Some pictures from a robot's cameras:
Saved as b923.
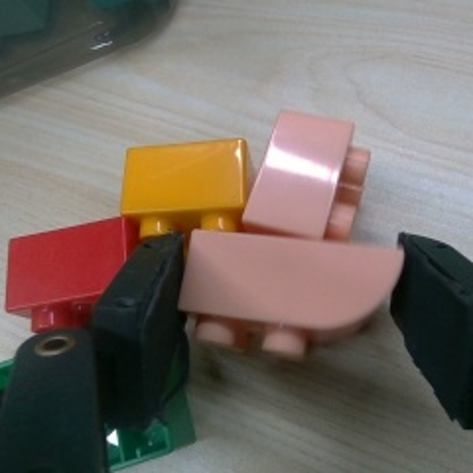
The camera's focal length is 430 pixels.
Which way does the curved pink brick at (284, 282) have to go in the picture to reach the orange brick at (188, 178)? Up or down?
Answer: Up
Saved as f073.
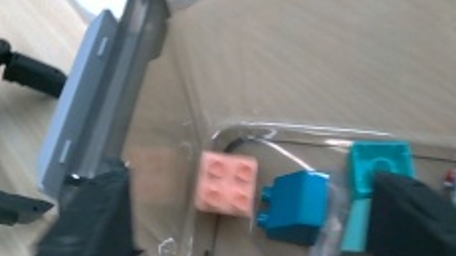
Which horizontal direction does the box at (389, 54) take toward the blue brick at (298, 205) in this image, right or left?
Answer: Left
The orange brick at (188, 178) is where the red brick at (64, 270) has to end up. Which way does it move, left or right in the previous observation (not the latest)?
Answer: Right
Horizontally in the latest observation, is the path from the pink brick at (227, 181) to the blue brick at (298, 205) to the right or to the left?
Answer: Right
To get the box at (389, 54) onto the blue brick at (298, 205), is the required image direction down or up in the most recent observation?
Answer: Down
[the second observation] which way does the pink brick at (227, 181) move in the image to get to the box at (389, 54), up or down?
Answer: Up
